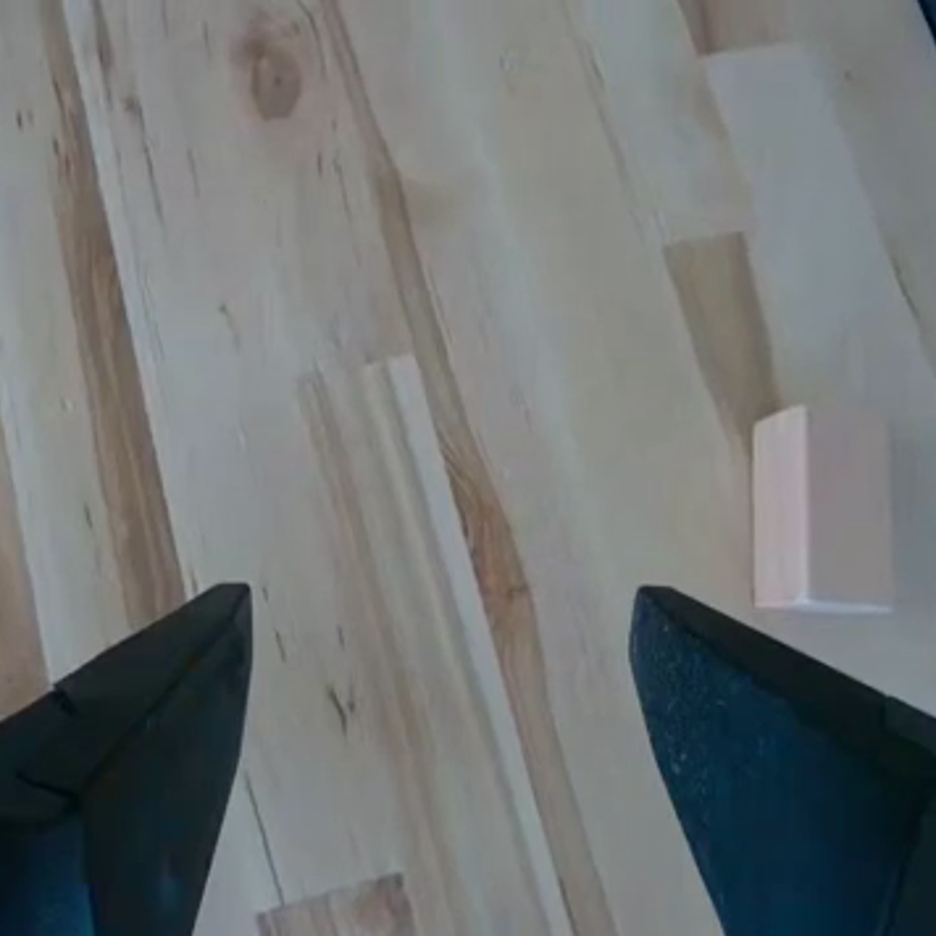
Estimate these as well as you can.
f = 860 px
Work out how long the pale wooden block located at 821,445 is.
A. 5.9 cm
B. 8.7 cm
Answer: A. 5.9 cm
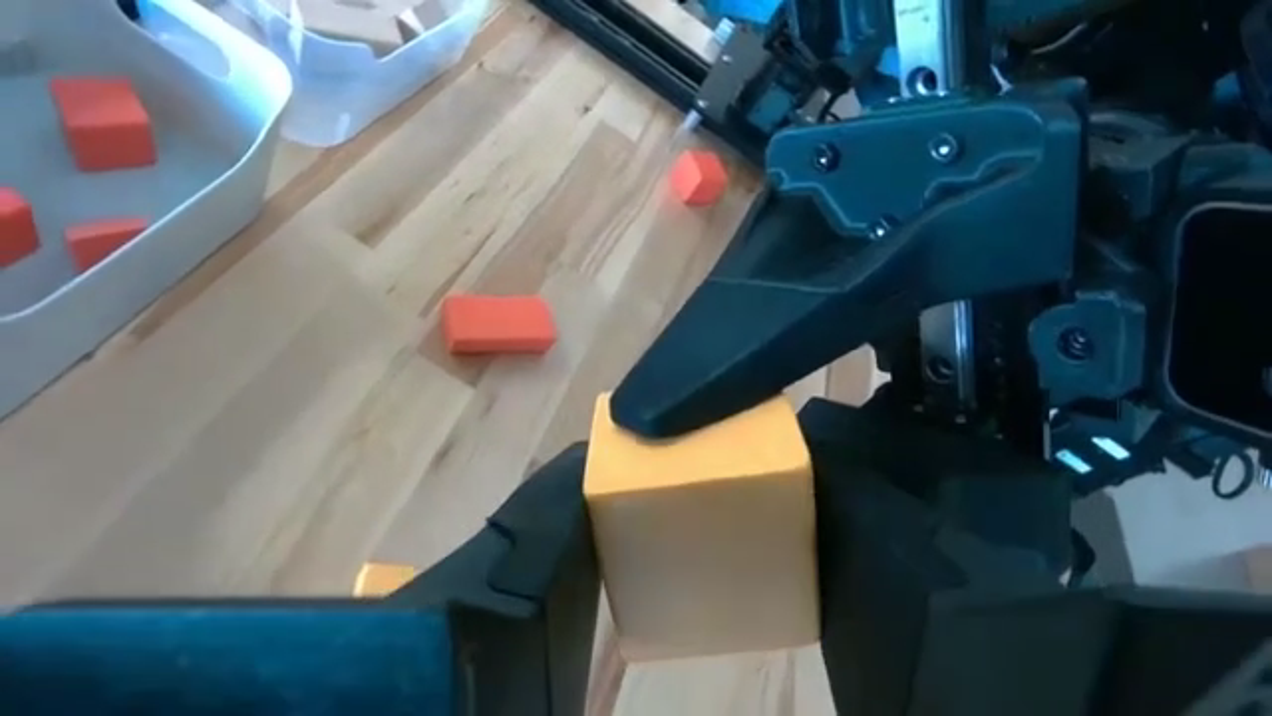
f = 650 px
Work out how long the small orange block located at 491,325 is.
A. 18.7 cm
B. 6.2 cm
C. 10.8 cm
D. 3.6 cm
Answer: B. 6.2 cm
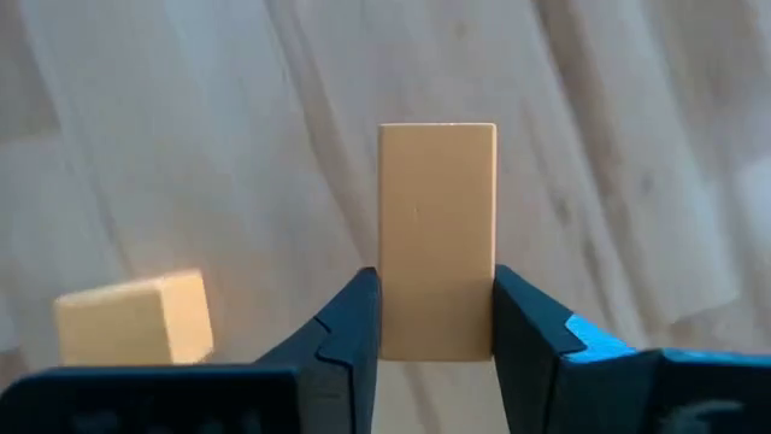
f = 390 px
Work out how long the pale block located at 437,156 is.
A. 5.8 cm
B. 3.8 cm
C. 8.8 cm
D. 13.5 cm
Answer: A. 5.8 cm
